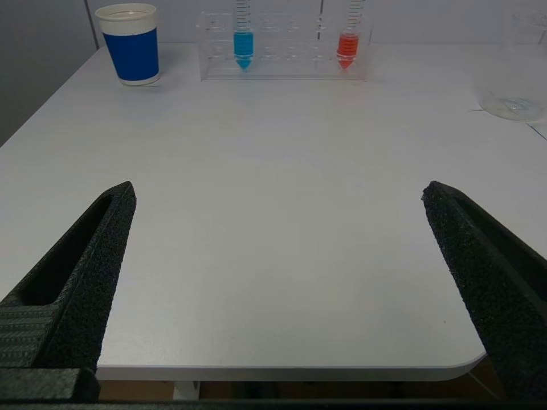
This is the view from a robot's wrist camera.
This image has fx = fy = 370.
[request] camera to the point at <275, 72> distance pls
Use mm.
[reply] Its depth is about 538 mm.
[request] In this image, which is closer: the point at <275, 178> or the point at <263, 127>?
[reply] The point at <275, 178> is nearer.
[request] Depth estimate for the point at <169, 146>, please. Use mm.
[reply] 389 mm from the camera.
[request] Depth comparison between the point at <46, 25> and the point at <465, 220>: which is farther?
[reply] The point at <46, 25> is the more distant one.
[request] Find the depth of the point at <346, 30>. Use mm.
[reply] 520 mm, roughly.
